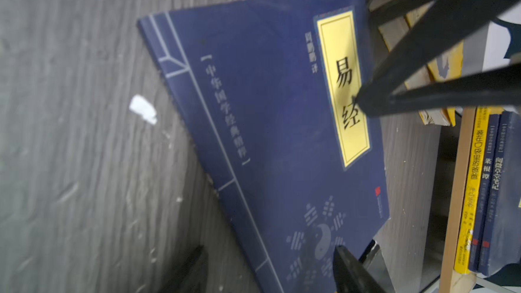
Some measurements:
To line the yellow label located at (x=337, y=33) up vertically with the dark purple-blue book located at (x=494, y=117) in the picture, must the yellow label located at (x=337, y=33) slide to the left?
A. yes
B. no
B
If the dark purple-blue book located at (x=494, y=117) were slid straight toward the navy book located at (x=264, y=64), would it move right or left across the image?
A. left
B. right
A
Suppose the picture were reflected as in a mirror. Where would the gripper sit relative to the yellow label located at (x=337, y=33), left or right?
A. right
B. left
A
If y grows downward from the top of the photo, does the yellow label located at (x=337, y=33) have a smaller y than the dark purple-blue book located at (x=494, y=117)?
A. no
B. yes
B
